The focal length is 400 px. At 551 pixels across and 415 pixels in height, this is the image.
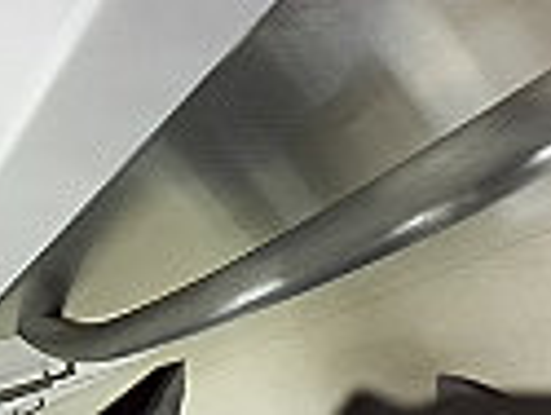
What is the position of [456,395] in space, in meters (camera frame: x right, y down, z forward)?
(0.052, 0.055, 0.119)

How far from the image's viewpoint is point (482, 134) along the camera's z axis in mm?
119

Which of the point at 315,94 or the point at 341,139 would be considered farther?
the point at 341,139

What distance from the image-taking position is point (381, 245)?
0.14 m

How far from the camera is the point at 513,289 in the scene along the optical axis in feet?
2.57

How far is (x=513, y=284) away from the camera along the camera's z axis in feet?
2.57

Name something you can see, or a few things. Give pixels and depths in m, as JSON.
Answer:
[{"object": "horizontal bar handle", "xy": [346, 236], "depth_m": 0.139}]

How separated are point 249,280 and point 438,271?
0.79 m

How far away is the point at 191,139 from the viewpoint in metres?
0.14

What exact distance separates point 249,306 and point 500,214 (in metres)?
0.77

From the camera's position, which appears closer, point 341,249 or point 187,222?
point 341,249

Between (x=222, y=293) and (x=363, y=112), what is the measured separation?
0.303 feet

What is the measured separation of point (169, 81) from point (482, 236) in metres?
0.83

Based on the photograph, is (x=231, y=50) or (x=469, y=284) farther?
(x=469, y=284)

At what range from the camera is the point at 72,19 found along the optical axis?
0.298ft

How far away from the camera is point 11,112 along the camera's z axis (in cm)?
10.9

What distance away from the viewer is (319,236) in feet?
0.47

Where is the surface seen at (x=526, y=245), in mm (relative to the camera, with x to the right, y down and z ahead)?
(466, 70, 772)
